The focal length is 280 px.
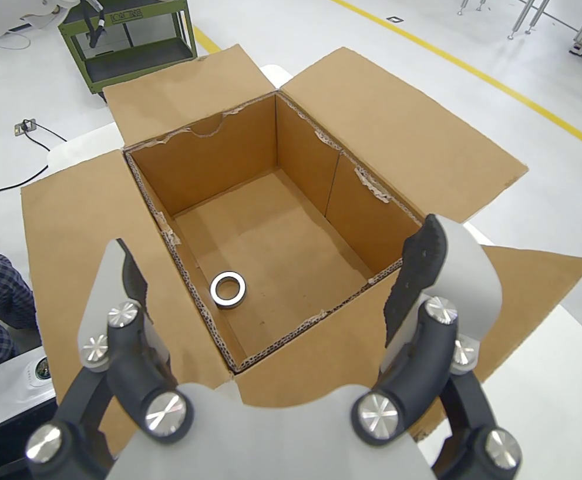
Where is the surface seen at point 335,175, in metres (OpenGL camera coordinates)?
(0.059, 0.089, -0.384)

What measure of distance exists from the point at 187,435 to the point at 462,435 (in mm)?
65

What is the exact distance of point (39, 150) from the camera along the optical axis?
1.27 metres

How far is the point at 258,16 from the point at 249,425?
2.84 metres

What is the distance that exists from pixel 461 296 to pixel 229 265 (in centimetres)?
38.3

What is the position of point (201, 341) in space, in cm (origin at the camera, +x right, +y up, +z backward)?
(-7.5, -8.3, -23.4)

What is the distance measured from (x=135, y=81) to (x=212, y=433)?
47.6 cm

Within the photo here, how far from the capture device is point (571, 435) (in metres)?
0.33

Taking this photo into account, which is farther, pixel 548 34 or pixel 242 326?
pixel 548 34

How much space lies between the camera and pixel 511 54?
199.8cm

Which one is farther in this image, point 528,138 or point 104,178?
point 528,138

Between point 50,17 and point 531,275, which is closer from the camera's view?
point 531,275

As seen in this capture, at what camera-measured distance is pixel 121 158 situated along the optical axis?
32.8 centimetres

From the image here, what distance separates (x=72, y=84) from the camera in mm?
1543

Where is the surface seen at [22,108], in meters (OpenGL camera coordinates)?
(-1.530, 0.736, -1.419)

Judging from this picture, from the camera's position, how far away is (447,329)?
74 millimetres

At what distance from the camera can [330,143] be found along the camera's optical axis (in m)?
0.35

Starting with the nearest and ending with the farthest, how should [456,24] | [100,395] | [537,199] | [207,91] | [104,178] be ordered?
[100,395] < [104,178] < [207,91] < [537,199] < [456,24]

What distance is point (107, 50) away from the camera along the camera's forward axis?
4.830 ft

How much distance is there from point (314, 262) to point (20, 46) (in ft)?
9.53

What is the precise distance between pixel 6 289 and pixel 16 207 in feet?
2.29

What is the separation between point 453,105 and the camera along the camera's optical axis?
1644mm

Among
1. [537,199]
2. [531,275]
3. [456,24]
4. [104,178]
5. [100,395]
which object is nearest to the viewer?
[100,395]
